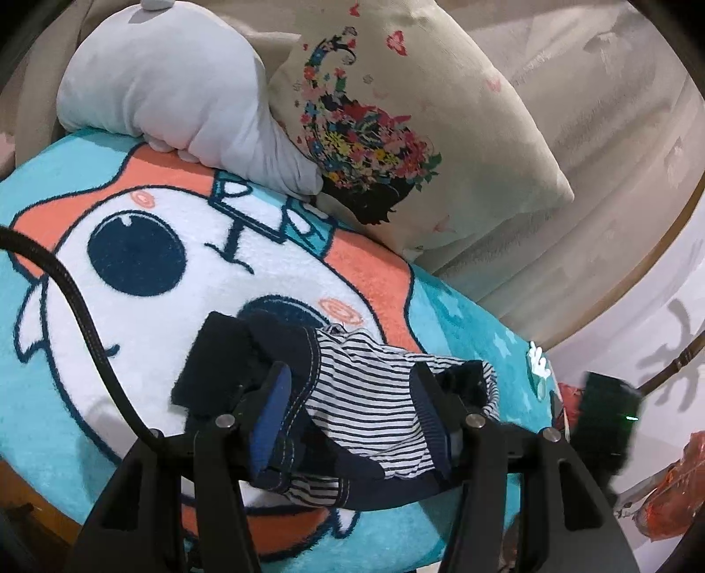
**Question:** Along the viewing direction, how far away is the surface at 336,308 in inches?
**Answer:** 10.5 inches

**Question:** So how far away from us is the surface at 400,92 in this picture in inches?
**Answer:** 7.6 inches

**Question:** Distance between the surface at 400,92 and the surface at 336,308 please
Measure in inches.
**Answer:** 8.6 inches

